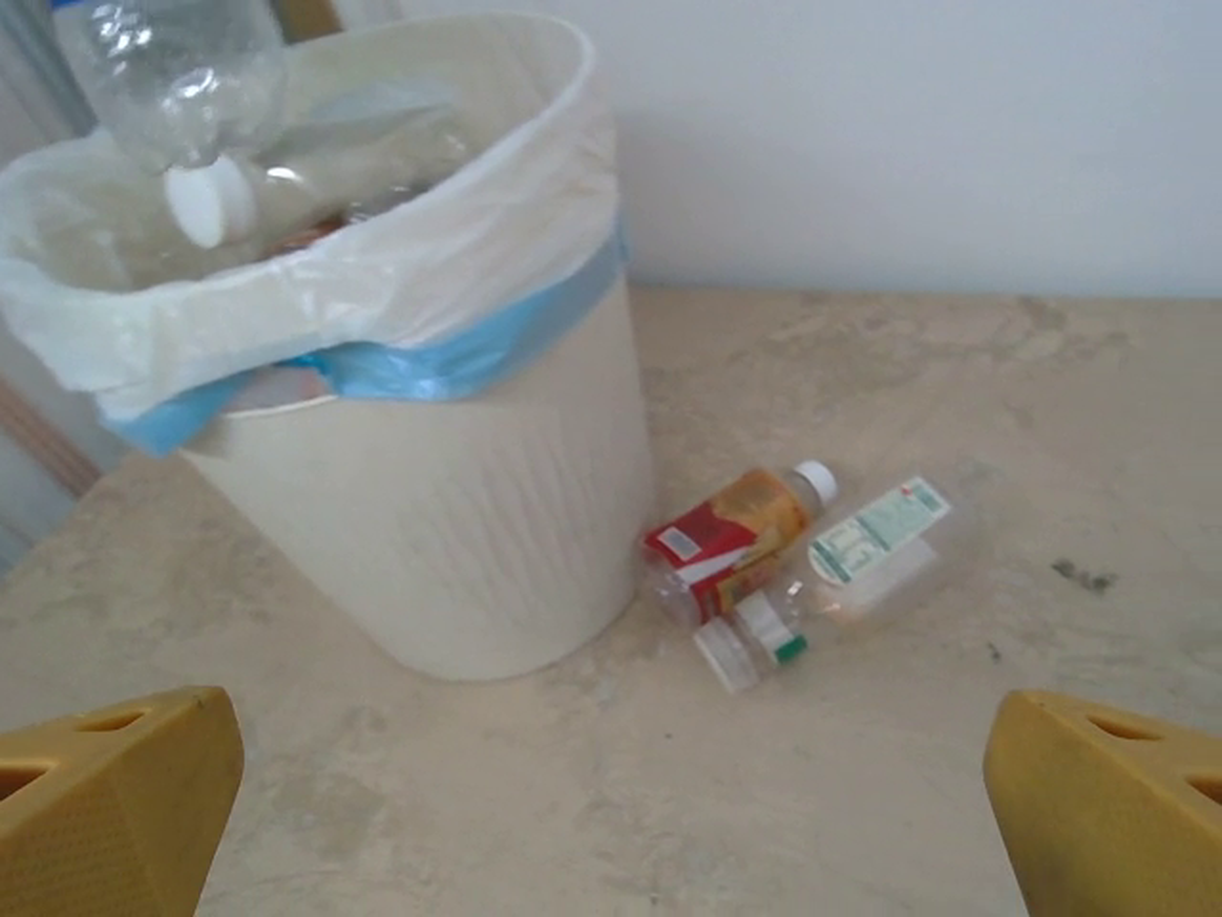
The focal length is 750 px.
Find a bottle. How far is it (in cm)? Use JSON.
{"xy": [718, 553], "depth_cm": 41.8}
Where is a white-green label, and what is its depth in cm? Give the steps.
Pixel: (854, 545)
Endpoints: (817, 571), (936, 491)
Size in the image = √((936 − 817)² + (571 − 491)²) = 143 px
True size ≈ 7.7 cm
Depth = focal length × true size ÷ size in the image = 750 × 7.7 ÷ 143 = 40.4 cm
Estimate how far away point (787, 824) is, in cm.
36.7
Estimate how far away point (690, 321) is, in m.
0.668
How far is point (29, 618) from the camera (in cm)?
58.3
